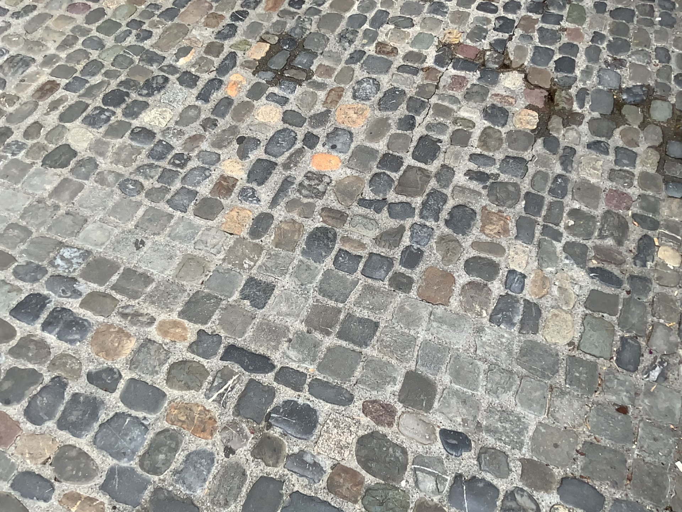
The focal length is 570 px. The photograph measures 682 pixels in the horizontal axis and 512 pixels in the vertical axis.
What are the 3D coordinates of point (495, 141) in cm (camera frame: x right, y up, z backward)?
(56, 40, -197)

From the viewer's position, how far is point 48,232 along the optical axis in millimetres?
1746

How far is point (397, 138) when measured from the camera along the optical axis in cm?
197

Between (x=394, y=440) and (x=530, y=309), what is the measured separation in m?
0.55

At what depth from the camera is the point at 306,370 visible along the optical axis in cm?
149

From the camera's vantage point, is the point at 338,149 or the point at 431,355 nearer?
the point at 431,355

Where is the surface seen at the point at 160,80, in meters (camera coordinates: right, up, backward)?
(-0.66, 0.67, -2.14)

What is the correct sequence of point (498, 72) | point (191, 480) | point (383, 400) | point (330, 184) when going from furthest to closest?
point (498, 72), point (330, 184), point (383, 400), point (191, 480)

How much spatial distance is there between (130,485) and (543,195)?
1456mm

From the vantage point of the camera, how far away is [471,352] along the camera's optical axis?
1.53m

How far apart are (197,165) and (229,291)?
1.67 feet

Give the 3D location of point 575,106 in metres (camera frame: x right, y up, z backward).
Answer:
(0.88, 0.55, -2.07)

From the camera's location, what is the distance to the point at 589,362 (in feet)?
4.94

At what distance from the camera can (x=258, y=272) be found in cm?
167

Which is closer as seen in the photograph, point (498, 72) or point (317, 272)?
point (317, 272)

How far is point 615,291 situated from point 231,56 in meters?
1.62

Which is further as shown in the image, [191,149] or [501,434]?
[191,149]

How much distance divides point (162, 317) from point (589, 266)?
4.08 ft

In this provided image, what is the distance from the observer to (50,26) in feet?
7.66

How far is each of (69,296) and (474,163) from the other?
133 centimetres

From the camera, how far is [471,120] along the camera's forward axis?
203 cm

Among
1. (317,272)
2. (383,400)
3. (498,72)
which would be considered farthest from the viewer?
(498,72)

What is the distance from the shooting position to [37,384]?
57.3 inches
